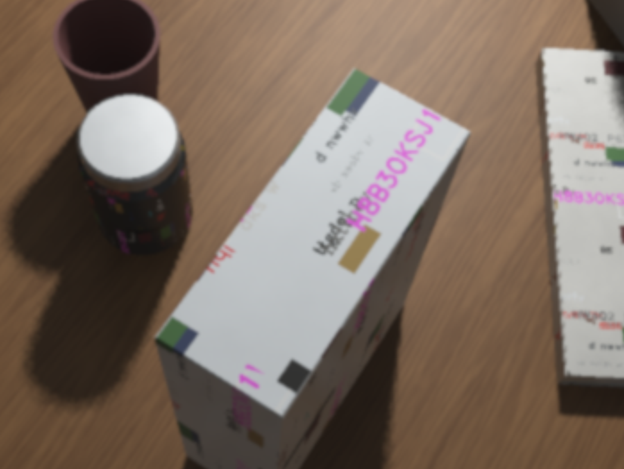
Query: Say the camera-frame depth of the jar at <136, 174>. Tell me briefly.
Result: Approximately 563 mm.
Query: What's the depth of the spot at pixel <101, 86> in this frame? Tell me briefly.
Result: I'd estimate 608 mm.
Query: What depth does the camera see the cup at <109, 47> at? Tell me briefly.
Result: Depth: 664 mm.
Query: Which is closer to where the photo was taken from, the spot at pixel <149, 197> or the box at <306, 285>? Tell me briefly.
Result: The box at <306, 285>, I think.
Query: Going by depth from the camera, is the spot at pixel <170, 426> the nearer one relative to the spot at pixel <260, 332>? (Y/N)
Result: N.
